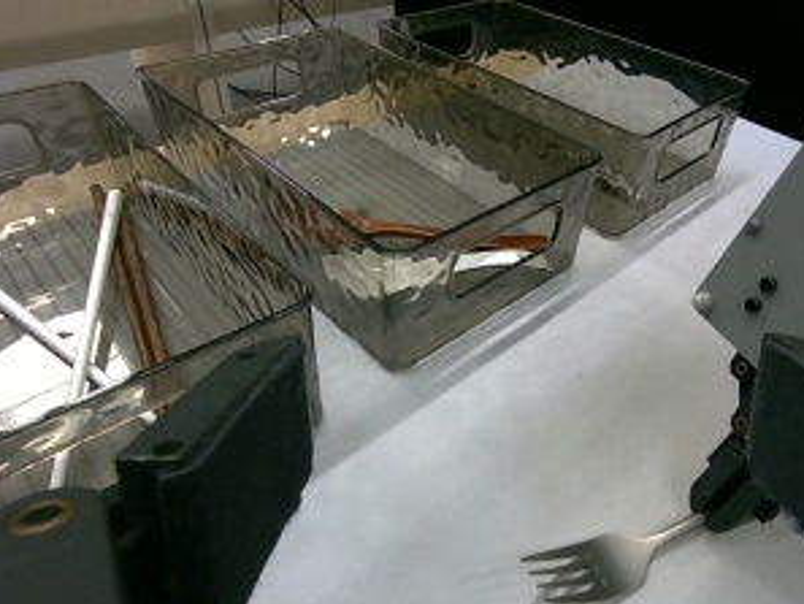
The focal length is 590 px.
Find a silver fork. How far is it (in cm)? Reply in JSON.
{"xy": [596, 572], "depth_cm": 23.4}
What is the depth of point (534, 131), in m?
0.353
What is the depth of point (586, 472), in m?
0.268
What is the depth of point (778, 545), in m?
0.249
